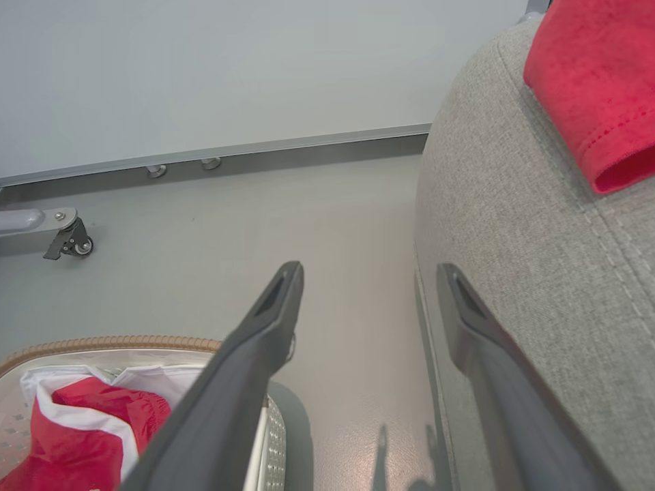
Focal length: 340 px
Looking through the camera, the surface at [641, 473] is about 8.7 cm away.
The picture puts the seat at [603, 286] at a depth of 11.0 cm.
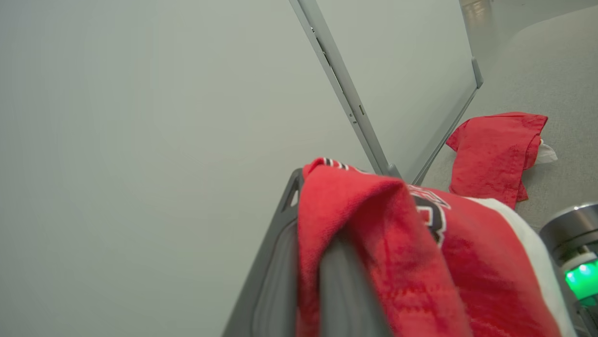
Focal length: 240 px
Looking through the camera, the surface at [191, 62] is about 43.8 cm away.
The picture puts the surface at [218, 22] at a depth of 45.8 cm.
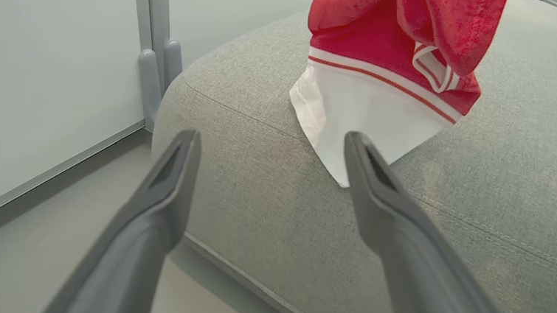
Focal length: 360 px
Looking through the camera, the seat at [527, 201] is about 32.4 cm away.
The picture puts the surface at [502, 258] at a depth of 31.2 cm.
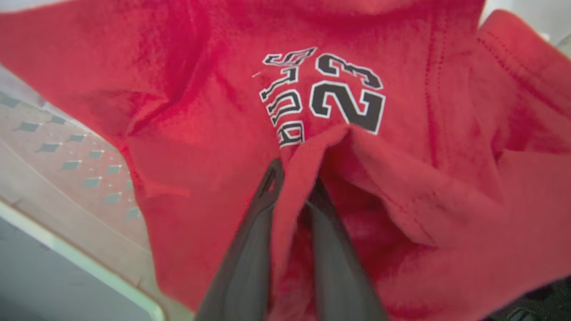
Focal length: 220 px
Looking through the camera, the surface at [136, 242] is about 10.3 cm away.
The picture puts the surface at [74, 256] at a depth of 8.0 cm.
